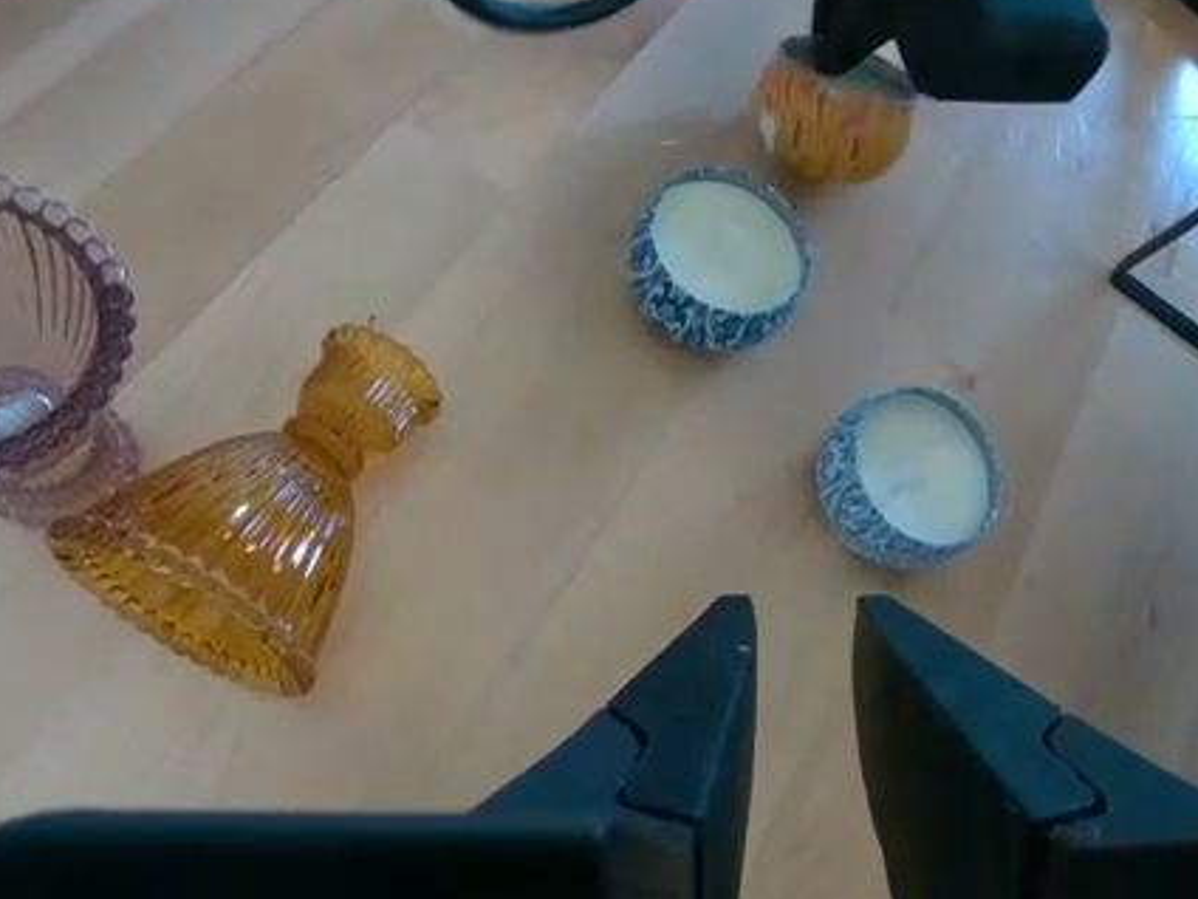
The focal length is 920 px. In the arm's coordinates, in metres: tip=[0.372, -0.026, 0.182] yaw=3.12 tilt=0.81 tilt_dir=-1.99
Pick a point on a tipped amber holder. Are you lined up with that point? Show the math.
Tipped amber holder: at (241, 527)
Going straight down, the gripper lands at: (518, 758)
Error right in the picture ~ -0.078 m
Error up in the picture ~ 0.046 m
Picture right, in the arm's axes = (cos(yaw), sin(yaw)) = (cos(3.12), sin(3.12)) = (-1.000, 0.022)
Picture up, in the arm's axes = (-sin(yaw), cos(yaw)) = (-0.022, -1.000)
Move = error right * picture right + error up * picture up = -0.078 * (-1.000, 0.022) + 0.046 * (-0.022, -1.000) = (0.077, -0.048) m
Target = tip + move = (0.372, -0.026) + (0.077, -0.048) = (0.449, -0.074) m
Length of the move = sqrt(0.077**2 + (-0.048)**2) = 0.091 m
Lined up (within 0.02 m)? 0.091 >= 0.02, so no
